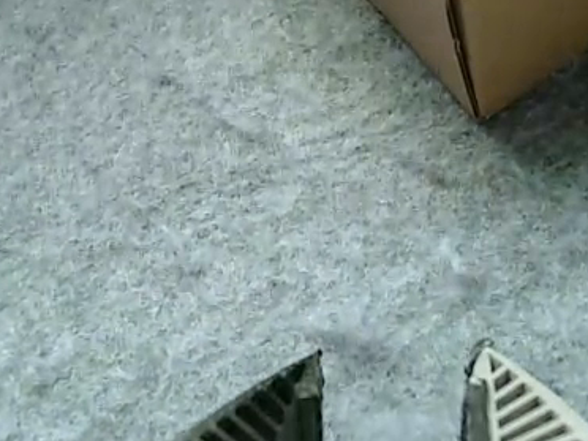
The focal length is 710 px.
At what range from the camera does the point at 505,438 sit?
0.100m

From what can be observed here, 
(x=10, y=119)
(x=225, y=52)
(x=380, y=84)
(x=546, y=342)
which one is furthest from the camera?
(x=10, y=119)

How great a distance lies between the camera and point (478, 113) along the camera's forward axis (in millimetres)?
182

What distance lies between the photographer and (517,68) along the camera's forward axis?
17.1cm

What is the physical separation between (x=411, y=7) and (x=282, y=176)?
58 millimetres

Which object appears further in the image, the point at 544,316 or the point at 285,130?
the point at 285,130

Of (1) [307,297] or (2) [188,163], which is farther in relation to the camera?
(2) [188,163]

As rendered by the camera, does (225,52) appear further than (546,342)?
Yes

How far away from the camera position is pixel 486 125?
7.28 inches

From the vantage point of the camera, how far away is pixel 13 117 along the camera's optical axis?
0.824 ft

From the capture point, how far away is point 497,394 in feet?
0.363

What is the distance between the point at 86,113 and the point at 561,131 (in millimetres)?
148

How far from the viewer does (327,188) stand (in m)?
0.195

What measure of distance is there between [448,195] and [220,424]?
0.095 meters

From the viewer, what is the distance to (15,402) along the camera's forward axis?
0.203 m

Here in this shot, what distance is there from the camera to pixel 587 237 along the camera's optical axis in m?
0.163

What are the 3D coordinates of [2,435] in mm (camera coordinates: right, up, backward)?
(-79, -59, -200)

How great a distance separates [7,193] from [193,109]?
0.218ft

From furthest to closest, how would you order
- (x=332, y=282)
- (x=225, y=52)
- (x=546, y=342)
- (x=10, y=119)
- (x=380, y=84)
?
(x=10, y=119) > (x=225, y=52) > (x=380, y=84) > (x=332, y=282) > (x=546, y=342)

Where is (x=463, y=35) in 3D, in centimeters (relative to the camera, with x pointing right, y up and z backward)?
(3.6, 4.0, -15.3)

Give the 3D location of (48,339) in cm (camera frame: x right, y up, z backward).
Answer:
(-6.9, -3.4, -20.8)

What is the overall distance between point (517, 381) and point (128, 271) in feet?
0.415

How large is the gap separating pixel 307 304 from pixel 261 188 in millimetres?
38
